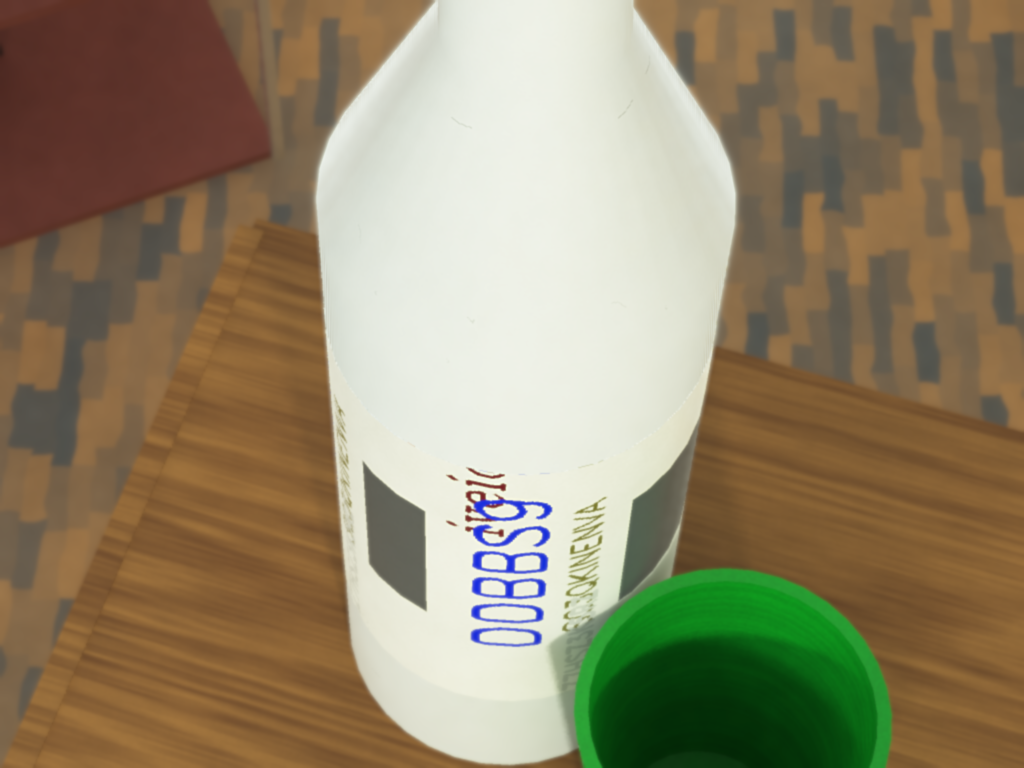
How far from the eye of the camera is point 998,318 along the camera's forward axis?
197.9cm

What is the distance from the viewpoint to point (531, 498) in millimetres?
475

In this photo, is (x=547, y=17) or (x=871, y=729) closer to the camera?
(x=547, y=17)

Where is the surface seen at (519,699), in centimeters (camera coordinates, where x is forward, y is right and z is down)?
(56.2, 0.2, 7.0)

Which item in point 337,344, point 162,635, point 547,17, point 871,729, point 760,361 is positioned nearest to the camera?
point 547,17

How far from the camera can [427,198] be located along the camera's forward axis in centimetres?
42.0

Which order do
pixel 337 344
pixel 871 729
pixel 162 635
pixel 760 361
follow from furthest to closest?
pixel 760 361 → pixel 162 635 → pixel 871 729 → pixel 337 344

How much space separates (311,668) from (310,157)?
145.7 centimetres

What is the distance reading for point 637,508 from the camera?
19.60 inches

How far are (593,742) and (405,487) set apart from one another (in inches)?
3.09

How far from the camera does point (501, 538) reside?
49.1 cm

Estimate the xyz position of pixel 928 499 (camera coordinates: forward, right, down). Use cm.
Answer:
(63.5, 10.5, 2.9)

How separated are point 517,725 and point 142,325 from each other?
4.649ft

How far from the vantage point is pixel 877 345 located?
1964mm

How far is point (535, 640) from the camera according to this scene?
534 millimetres

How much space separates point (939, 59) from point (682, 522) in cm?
153.6

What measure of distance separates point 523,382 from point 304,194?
160.1 centimetres

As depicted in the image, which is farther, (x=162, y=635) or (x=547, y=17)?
(x=162, y=635)

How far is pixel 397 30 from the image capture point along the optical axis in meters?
2.104

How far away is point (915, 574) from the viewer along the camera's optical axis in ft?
2.049

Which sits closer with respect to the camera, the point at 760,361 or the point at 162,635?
the point at 162,635

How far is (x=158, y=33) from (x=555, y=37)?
173.8 centimetres

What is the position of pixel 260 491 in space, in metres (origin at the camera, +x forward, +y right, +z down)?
(0.632, -0.063, 0.027)
